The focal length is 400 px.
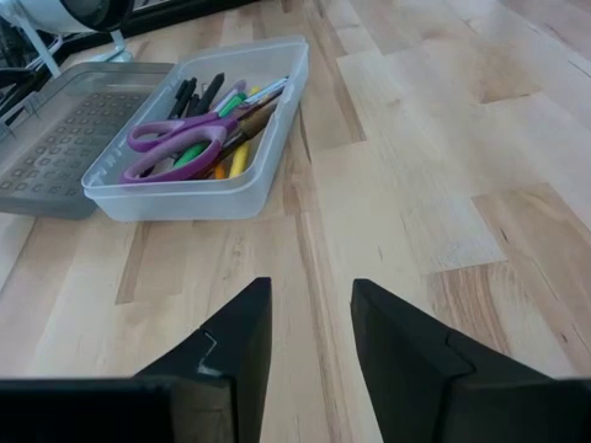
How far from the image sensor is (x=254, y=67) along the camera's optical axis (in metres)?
0.404

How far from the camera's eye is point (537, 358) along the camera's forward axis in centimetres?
17.8

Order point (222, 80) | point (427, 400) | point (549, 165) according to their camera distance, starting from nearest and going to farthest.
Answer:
1. point (427, 400)
2. point (549, 165)
3. point (222, 80)

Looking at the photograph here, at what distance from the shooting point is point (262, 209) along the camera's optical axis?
26.7 cm

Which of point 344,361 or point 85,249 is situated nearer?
point 344,361

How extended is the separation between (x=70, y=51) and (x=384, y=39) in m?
0.514

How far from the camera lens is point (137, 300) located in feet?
0.789

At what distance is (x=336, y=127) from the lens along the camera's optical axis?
0.993 feet

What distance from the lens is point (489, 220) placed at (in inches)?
8.93

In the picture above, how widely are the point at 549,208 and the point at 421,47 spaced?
0.637 ft

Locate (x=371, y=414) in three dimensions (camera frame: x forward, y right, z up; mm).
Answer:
(176, 33, -85)

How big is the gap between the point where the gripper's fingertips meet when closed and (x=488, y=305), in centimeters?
12.6

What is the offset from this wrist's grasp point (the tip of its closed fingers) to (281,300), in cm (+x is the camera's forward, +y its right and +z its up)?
(11.1, -1.3, -2.4)

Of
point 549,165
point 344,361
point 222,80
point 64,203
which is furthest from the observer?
point 222,80

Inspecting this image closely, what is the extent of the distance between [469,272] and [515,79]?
0.172 metres

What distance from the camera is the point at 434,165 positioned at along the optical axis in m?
0.261

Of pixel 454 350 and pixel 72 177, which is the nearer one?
pixel 454 350

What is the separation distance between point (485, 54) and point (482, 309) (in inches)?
8.83

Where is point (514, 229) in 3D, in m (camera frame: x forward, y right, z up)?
(0.221, 0.118, -0.004)

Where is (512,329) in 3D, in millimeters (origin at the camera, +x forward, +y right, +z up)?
(187, 100, -50)

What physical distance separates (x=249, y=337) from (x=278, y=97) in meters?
0.292

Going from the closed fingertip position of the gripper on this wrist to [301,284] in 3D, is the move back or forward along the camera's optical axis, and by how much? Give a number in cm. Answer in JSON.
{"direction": "forward", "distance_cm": 11.4}

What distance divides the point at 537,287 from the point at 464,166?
89 mm

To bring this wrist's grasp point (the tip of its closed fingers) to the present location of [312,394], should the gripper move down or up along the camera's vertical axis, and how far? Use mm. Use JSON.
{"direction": "down", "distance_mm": 60}

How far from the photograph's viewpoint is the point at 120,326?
231 millimetres

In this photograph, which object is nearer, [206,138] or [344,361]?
[344,361]

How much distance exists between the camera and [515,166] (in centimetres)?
24.7
